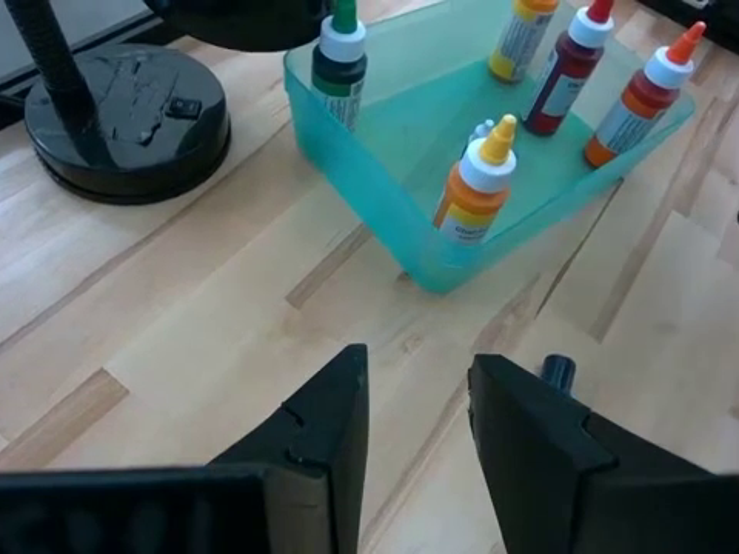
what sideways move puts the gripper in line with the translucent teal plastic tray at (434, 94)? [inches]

About 1.4 in right.

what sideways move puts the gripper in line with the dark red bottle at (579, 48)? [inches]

About 5.1 in right.

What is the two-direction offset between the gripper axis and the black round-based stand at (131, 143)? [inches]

Move the gripper 6.6 in left and 1.2 in up.

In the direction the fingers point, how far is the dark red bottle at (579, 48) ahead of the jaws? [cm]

Approximately 28.9 cm.

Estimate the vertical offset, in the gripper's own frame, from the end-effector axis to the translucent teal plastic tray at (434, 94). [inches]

It's 2.4 in up in the gripper's frame.

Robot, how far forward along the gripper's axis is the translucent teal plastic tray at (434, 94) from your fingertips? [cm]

I'd say 35.2 cm.

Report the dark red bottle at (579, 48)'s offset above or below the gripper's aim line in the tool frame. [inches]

The up/down offset of the dark red bottle at (579, 48) from the tool axis, in the tool frame, is 3.6 in up.

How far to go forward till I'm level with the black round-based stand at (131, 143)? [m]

0.226 m more.

